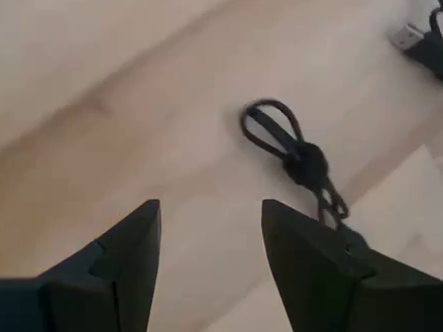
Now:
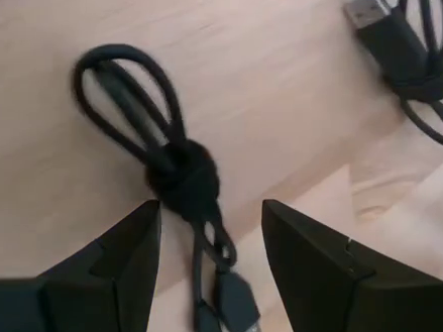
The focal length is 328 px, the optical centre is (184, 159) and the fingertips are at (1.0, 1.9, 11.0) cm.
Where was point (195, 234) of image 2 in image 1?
[317, 198]
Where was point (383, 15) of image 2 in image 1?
[419, 38]
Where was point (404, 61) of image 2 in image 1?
out of view
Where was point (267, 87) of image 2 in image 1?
[349, 102]
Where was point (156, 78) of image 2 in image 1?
[284, 111]
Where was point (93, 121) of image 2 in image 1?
[251, 140]
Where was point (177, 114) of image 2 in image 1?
[295, 128]
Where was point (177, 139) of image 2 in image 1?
[297, 141]
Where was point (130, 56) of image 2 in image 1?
[267, 102]
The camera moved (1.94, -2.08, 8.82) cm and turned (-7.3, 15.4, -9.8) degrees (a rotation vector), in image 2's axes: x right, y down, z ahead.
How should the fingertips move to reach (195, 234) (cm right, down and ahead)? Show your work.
Same point in image 1: (317, 198)
Lens distortion: small
With the camera's turn undone = (317, 198) rotated by (7.3, -15.4, 9.8) degrees = (218, 168)
Parallax in y = 168 - 234 = -66 px
Pixels from centre = 168 - 159 = 9 px
Depth = (focal length * move down - pixels from centre * move ahead) / parallax = (328 * (-2.08) - 9 * 8.82) / (-66) = (-682.24 - 79.38) / (-66) = -761.62 / (-66) = 11.5 cm
Right of the camera = (x - centre x) * depth / focal length = (195 - 184) * 11.5 / 328 = 0.4 cm
Down from the camera = (y - centre y) * depth / focal length = (234 - 159) * 11.5 / 328 = 2.6 cm
Offset = (right, down, depth) - fingertips = (0.4, 2.6, 11.5) - (1.0, 1.9, 11.0) = (-0.6, 0.7, 0.5) cm
Would closing now pinch that exact spot? yes
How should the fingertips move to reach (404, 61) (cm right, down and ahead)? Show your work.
Same point in image 1: out of view, so can't triangulate
Depth ~ 13.9 cm
Right of the camera = (x - centre x) * depth / focal length = (404 - 184) * 13.9 / 328 = 9.3 cm
Down from the camera = (y - centre y) * depth / focal length = (61 - 159) * 13.9 / 328 = -4.2 cm
Offset = (right, down, depth) - fingertips = (9.3, -4.2, 13.9) - (1.0, 1.9, 11.0) = (8.3, -6.1, 2.9) cm
Would closing now pinch that exact spot? no
